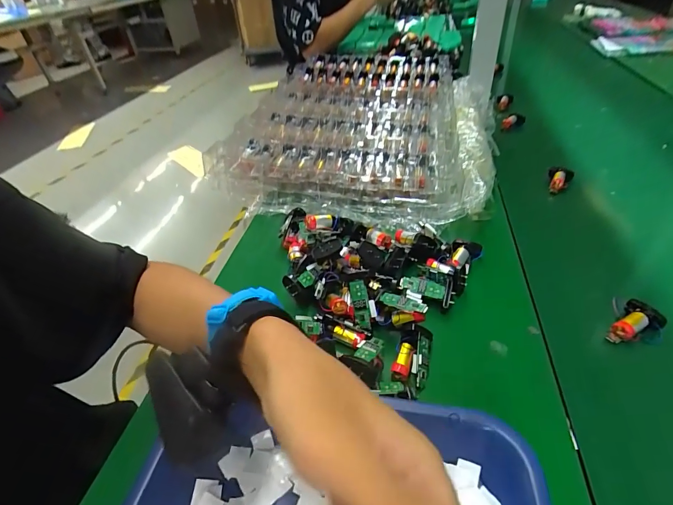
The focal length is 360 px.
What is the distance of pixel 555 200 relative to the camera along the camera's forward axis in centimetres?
66.9

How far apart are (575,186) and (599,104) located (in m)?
0.276

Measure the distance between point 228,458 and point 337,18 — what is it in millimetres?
1360

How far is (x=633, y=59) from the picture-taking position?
0.975 metres

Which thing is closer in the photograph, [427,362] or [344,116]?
[427,362]

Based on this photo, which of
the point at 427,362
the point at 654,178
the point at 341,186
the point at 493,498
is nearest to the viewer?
the point at 493,498

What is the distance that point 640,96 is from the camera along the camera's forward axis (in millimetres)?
723

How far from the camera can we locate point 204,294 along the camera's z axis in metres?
0.274

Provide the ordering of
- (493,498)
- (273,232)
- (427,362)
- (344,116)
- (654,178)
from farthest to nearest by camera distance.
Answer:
(654,178) → (344,116) → (273,232) → (427,362) → (493,498)

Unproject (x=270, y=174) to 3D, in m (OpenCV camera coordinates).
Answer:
(-0.083, -0.098, 0.451)

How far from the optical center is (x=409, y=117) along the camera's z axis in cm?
59.5

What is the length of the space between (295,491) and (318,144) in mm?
423

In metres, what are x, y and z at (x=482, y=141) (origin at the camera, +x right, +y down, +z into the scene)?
(0.215, -0.163, 0.534)

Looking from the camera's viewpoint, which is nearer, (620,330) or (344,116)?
(620,330)

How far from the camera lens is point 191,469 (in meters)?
0.256

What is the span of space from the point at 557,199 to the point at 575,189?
0.036 metres

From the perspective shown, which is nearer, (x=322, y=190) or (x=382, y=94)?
(x=322, y=190)

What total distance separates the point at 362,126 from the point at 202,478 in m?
0.515

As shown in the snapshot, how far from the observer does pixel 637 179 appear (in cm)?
69.0

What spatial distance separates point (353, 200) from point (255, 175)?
0.130 metres

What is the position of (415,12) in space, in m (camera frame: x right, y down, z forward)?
(0.391, -1.186, 1.787)

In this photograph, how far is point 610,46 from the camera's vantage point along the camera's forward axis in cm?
106.8

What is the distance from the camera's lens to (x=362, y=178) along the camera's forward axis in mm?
431
